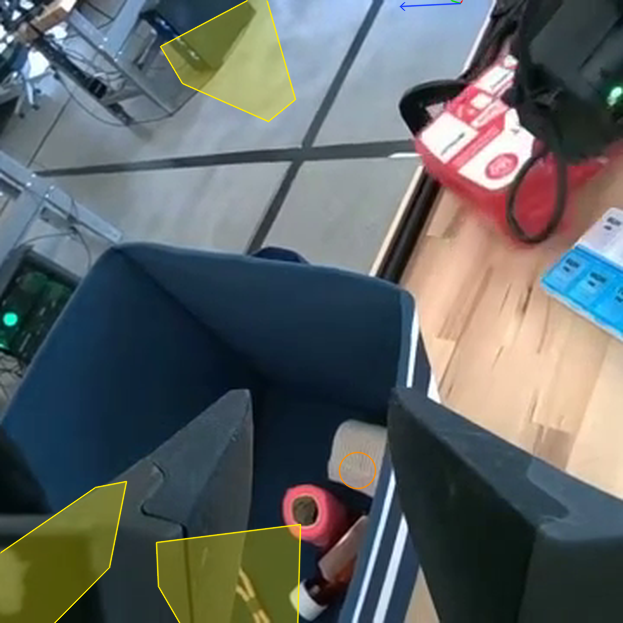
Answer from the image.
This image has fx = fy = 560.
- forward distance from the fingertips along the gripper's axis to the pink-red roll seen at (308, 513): 318 millimeters
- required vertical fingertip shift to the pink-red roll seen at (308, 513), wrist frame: 283 millimeters down
